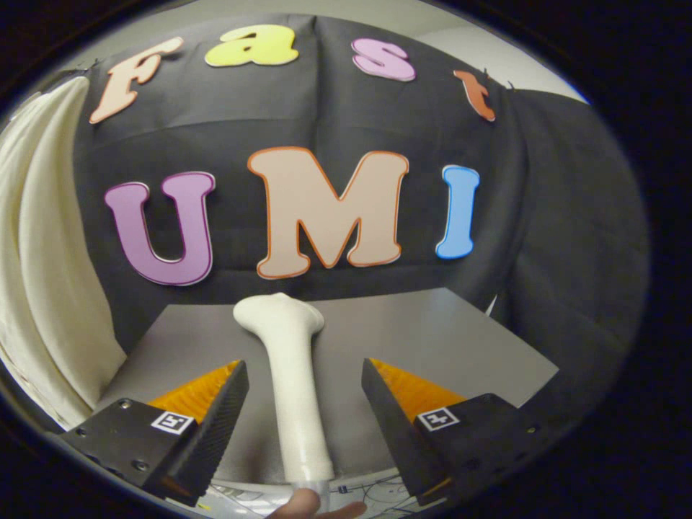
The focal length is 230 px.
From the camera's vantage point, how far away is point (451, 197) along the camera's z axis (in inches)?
21.78

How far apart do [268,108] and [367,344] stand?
1.758 ft

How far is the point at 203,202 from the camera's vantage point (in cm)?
39.3

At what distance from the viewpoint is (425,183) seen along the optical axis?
0.52 m

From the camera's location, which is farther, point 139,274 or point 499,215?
point 499,215

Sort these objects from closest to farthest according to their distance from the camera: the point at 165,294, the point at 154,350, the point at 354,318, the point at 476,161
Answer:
the point at 154,350 < the point at 354,318 < the point at 165,294 < the point at 476,161

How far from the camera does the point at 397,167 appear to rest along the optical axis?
0.49m

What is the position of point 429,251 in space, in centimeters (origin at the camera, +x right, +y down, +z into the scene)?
(22.3, -2.4, 58.7)

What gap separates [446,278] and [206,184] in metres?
0.67

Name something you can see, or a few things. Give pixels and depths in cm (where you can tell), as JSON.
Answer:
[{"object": "white garment steamer", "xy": [291, 382]}, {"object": "grey table", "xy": [442, 339], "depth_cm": 31.5}]

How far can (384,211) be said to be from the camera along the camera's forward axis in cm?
51.2

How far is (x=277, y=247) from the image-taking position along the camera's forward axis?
18.56 inches

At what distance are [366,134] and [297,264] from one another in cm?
36.9

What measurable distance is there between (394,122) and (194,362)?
2.148ft

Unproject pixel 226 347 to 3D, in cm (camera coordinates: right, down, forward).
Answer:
(-15.9, 14.0, 26.6)

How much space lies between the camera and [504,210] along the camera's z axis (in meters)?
0.61

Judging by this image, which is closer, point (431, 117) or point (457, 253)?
point (431, 117)

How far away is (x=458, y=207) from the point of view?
57.1cm
